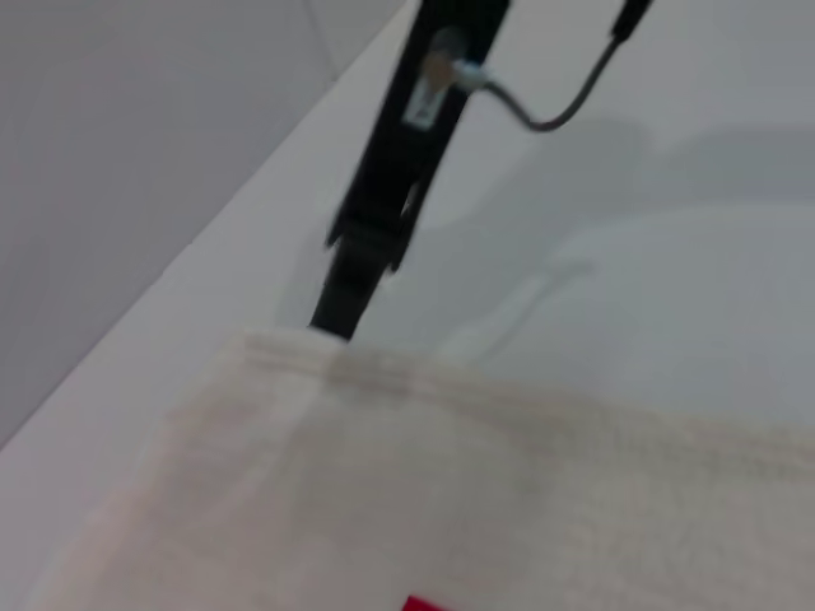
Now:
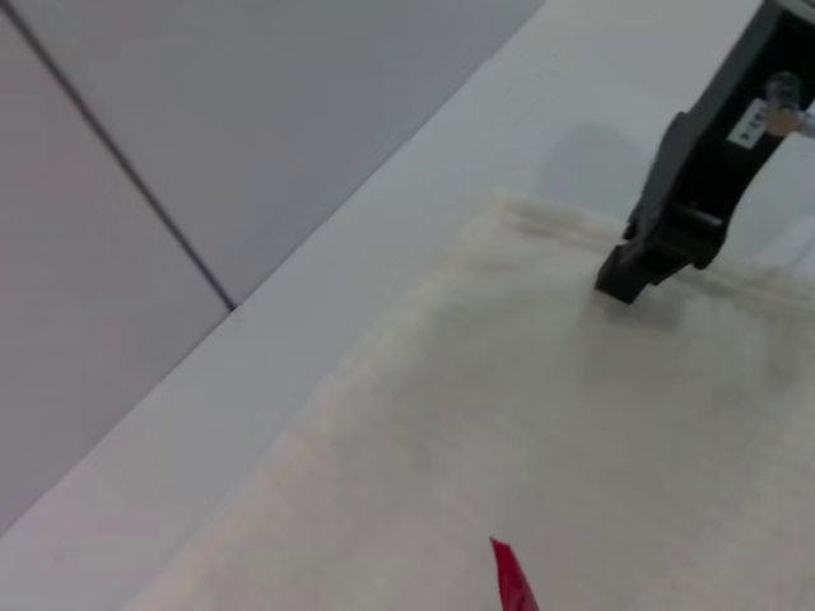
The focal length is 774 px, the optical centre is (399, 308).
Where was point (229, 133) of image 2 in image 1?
out of view
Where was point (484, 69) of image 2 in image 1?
[233, 196]
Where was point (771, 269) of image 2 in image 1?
[517, 370]
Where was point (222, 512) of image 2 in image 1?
out of view
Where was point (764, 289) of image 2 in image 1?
[513, 392]
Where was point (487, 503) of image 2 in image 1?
out of view
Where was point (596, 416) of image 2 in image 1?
[353, 568]
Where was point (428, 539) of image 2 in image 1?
out of view
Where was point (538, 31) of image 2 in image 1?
[285, 154]
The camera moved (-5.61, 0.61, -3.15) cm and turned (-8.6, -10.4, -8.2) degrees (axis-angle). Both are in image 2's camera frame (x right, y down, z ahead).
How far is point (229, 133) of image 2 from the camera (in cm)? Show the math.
Same point in image 1: out of view, so can't triangulate
Depth by eye ~ 38.5 cm
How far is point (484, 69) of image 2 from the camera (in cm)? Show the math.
Same point in image 1: (233, 196)
Lens distortion: small
Corrected for the turn = (233, 196) rotated by (8.6, 10.4, 8.2) degrees = (399, 64)
Parallax in x = 399 - 484 = -85 px
Pixels from centre = 399 - 399 = 0 px
Depth = (focal length * move right - pixels from centre * move ahead) / parallax = (774 * (-5.61) - 0 * (-3.15)) / (-85) = (-4342.14 - 0) / (-85) = -4342.14 / (-85) = 51.1 cm
